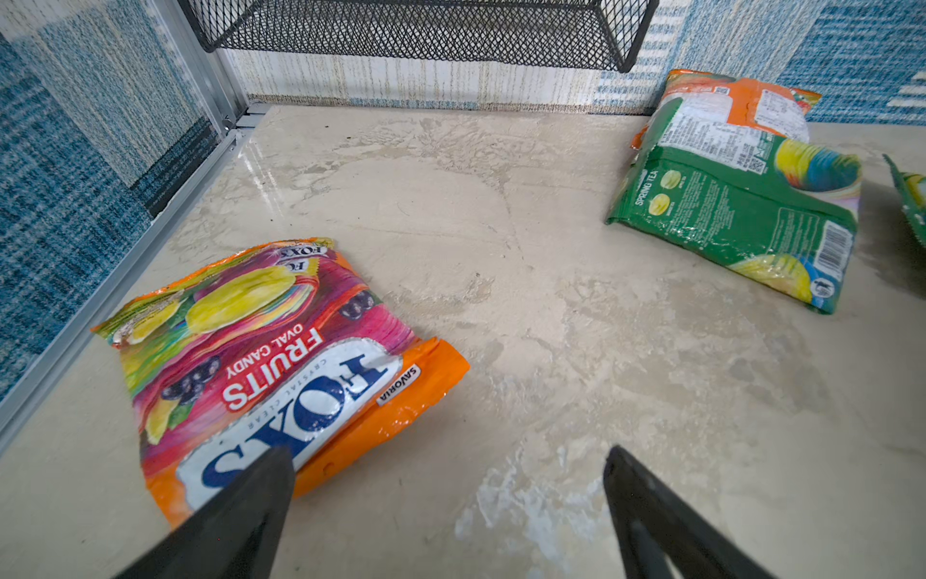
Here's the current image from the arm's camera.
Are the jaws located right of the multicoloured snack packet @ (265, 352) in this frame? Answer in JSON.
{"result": true}
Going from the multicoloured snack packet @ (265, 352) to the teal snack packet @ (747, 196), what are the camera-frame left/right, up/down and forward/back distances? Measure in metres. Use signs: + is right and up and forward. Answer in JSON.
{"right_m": 0.301, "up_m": 0.088, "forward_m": 0.078}
